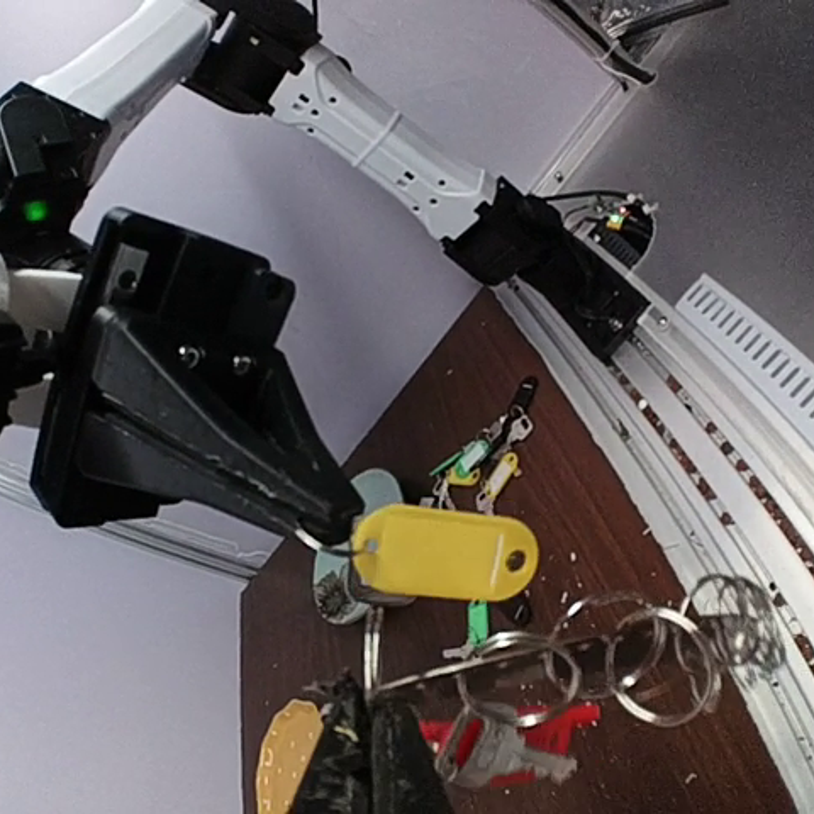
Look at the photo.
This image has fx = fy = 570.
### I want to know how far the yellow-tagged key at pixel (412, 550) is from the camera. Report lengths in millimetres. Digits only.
131

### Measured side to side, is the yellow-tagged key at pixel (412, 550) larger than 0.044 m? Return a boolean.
false

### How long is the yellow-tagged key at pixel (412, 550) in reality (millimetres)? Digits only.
45

